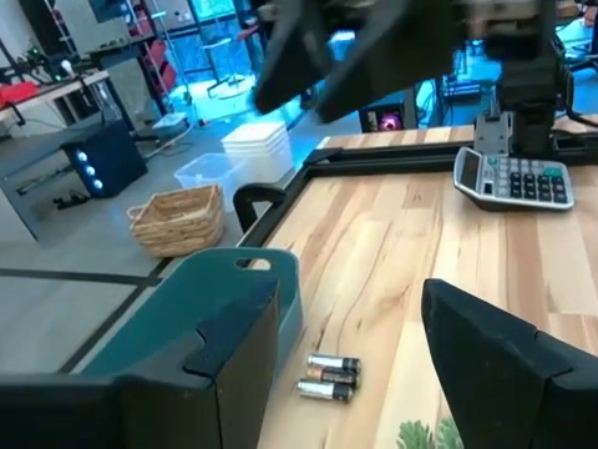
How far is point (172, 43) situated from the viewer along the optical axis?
16.418 ft

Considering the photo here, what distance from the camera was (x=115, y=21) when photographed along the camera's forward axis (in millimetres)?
3872

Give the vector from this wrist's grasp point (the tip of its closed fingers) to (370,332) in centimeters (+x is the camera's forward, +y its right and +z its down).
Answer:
(29.4, 5.7, 8.8)

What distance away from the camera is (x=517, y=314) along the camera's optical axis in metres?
0.372

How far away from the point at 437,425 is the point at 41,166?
4099mm

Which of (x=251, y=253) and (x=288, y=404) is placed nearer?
(x=288, y=404)

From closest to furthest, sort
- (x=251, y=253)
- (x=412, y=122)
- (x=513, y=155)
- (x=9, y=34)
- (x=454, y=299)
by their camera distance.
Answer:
1. (x=454, y=299)
2. (x=251, y=253)
3. (x=513, y=155)
4. (x=412, y=122)
5. (x=9, y=34)

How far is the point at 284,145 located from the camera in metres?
2.866

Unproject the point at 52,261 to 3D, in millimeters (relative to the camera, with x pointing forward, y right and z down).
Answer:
(2776, -1649, 247)

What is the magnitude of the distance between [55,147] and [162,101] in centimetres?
175.2

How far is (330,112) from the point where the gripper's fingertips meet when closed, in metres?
0.106

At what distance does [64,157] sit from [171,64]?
2.017m

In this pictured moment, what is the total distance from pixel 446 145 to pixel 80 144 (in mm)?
3255

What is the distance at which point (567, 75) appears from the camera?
1.704 feet

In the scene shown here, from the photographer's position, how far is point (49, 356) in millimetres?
1912

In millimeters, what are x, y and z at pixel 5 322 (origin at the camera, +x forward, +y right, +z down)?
(2270, -1605, 536)

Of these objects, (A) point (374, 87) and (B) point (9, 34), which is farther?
(B) point (9, 34)

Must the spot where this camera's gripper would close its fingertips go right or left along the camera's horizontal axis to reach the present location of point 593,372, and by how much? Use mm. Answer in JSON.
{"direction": "right", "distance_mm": 27}

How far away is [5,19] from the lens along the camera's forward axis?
12.068 ft

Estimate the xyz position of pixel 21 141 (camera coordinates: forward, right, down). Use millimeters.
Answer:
(3487, -2323, -695)

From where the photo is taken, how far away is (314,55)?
219mm

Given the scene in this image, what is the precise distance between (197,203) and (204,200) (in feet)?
0.200

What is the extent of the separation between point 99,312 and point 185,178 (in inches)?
41.53

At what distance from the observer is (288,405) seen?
14.05 inches

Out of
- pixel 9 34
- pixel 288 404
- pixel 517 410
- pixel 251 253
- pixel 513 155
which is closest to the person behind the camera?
pixel 517 410

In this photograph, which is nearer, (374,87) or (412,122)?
(374,87)

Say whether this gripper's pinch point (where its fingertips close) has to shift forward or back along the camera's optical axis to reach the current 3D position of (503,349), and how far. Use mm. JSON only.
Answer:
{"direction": "back", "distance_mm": 43}
